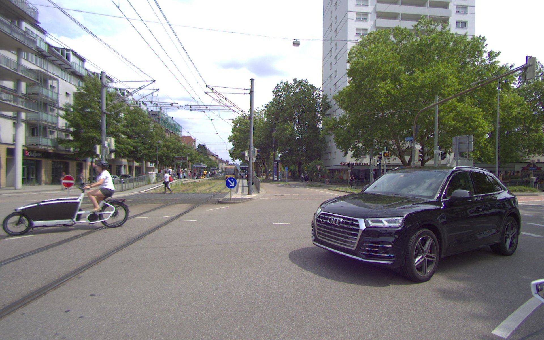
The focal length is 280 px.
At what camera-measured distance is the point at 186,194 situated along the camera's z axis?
1708 cm

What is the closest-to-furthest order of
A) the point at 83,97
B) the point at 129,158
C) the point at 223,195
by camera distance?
the point at 223,195, the point at 83,97, the point at 129,158

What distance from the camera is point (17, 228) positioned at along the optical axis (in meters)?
6.68

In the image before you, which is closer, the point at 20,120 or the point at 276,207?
the point at 276,207

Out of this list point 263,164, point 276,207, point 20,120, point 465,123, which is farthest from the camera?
point 263,164

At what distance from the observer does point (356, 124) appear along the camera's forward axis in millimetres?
36587

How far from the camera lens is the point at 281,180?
48.7 m

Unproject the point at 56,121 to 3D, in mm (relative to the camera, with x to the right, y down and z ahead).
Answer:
(-28585, -6429, 36714)

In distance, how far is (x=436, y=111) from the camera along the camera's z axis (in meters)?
29.1

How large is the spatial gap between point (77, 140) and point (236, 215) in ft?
111

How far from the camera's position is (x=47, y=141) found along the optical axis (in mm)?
32683

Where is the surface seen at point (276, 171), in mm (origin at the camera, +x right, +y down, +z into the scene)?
(510, -22, 55416)

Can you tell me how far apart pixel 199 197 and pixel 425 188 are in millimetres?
12264

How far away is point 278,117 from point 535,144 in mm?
42395

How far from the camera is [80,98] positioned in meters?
34.4

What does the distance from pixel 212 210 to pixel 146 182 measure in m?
19.4

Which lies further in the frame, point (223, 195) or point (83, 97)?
point (83, 97)

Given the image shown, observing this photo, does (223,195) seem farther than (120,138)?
No

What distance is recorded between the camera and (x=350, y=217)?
4.34 m

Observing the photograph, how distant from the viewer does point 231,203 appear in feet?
40.4

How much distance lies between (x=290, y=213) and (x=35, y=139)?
35384 mm

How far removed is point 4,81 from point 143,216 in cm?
3250

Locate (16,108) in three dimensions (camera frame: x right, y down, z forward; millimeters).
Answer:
(-23511, -5560, 25490)
